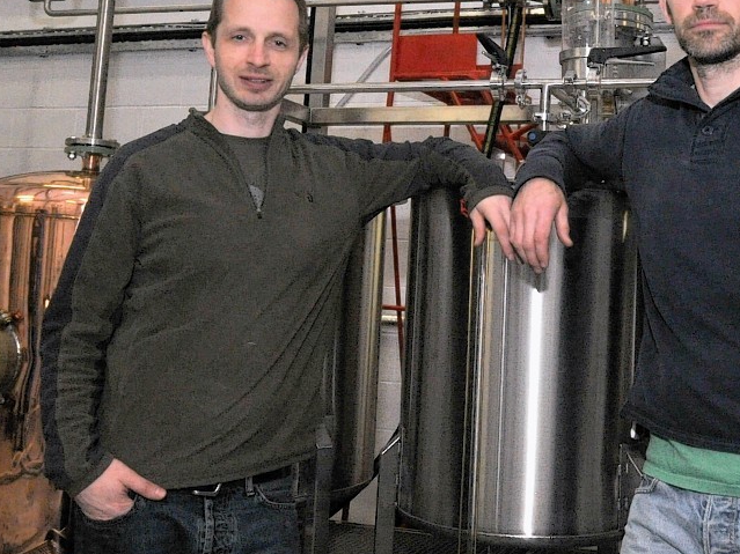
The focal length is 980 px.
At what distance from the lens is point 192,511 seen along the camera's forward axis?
144 centimetres

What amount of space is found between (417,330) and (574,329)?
35 cm

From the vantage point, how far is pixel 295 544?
5.04 ft

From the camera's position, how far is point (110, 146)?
259cm

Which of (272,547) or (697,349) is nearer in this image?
(697,349)

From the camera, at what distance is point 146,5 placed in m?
4.10

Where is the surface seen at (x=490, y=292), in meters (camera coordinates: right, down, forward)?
(0.24, 0.03, 1.93)

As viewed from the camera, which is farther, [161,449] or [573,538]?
[573,538]

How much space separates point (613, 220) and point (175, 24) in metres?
2.57

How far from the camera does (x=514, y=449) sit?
192cm

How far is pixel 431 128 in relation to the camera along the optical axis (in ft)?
12.0

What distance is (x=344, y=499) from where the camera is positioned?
2.51 metres

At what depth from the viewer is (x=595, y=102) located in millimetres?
2133

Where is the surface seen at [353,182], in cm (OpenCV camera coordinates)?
(-3, -16, 160)

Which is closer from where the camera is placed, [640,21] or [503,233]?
[503,233]

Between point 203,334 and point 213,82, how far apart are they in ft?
3.51

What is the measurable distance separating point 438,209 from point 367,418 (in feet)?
2.23

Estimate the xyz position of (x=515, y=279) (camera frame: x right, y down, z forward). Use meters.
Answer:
(0.28, 0.00, 1.91)

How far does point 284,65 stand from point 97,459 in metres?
0.63

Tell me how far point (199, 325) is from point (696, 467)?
0.70m

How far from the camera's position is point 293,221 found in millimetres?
1493

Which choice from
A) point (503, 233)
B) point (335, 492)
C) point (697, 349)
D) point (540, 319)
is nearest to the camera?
point (697, 349)

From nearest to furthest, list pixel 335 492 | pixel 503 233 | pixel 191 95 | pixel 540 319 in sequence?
pixel 503 233 → pixel 540 319 → pixel 335 492 → pixel 191 95
